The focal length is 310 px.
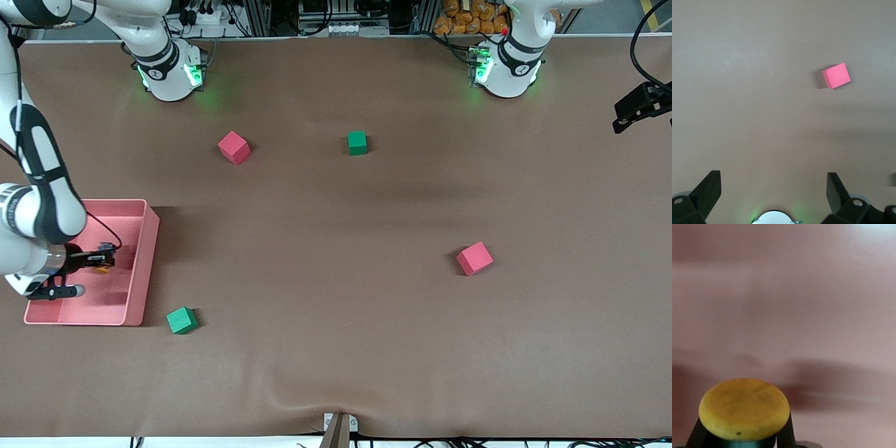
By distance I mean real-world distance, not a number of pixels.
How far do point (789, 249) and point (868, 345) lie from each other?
0.227 feet

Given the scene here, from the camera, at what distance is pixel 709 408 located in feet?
0.437

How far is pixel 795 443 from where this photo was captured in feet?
0.428

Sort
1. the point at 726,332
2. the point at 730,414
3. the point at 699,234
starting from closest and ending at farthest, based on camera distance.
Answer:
the point at 730,414
the point at 699,234
the point at 726,332

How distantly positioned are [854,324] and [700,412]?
0.306 feet

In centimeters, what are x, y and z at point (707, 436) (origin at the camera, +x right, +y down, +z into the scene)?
(-3.3, 4.4, 13.7)

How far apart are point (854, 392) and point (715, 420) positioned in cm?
9.4

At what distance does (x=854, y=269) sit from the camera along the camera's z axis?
162 mm

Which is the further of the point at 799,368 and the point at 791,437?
the point at 799,368

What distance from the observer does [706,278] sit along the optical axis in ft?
0.559

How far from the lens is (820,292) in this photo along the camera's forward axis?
0.552ft

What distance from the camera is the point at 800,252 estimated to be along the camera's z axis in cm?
16.1

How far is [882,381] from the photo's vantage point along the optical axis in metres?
0.186

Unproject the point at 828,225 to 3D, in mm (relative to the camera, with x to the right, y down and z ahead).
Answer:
(23, -56, 155)

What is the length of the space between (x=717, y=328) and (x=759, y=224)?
0.212ft

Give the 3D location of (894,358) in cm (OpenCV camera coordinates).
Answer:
(6.2, 1.2, 17.9)

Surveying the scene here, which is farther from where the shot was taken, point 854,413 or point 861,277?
point 854,413

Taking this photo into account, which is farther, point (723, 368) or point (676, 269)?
point (723, 368)

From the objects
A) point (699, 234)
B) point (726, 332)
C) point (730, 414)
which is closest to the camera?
point (730, 414)

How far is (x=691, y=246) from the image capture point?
6.45 inches

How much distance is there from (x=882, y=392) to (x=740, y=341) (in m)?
0.088

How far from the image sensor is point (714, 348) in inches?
7.33

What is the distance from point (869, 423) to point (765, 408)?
0.297 feet
